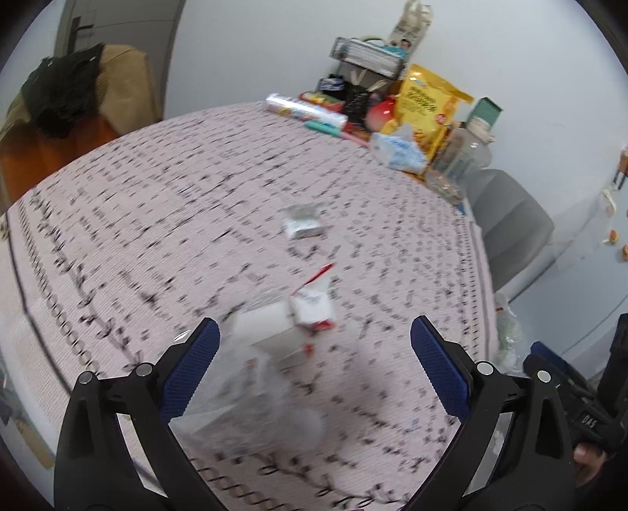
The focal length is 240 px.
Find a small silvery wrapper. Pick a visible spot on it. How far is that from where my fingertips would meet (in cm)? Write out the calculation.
Where the fingertips would meet: at (312, 315), depth ≈ 13.1 cm
Small silvery wrapper: at (302, 222), depth ≈ 25.8 cm
Forward = object depth − fingertip depth = 25.8 − 13.1 = 12.7 cm
Right of the fingertips ≈ -1.2 cm
Down from the fingertips ≈ -6.6 cm
Distance = √(forward² + right² + down²) = √(12.7² + (-1.2)² + (-6.6)²) = 14.4 cm
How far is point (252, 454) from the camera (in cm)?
11.1
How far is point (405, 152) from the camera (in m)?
0.489
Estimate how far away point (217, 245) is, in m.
0.215
